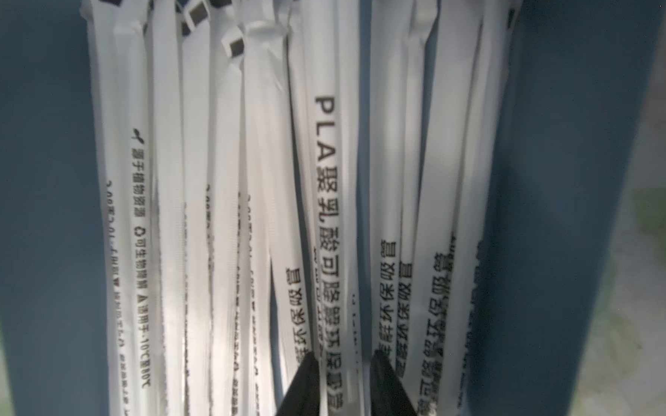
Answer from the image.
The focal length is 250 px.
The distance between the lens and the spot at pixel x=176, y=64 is 4 inches.
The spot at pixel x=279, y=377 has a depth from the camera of 4 inches.
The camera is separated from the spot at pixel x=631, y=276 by 3 inches.
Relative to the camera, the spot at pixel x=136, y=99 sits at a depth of 4 inches.
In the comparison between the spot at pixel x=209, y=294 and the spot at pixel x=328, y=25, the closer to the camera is the spot at pixel x=328, y=25.
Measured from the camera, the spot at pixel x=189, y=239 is 4 inches away.
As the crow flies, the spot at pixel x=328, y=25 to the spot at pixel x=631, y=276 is 5 inches.
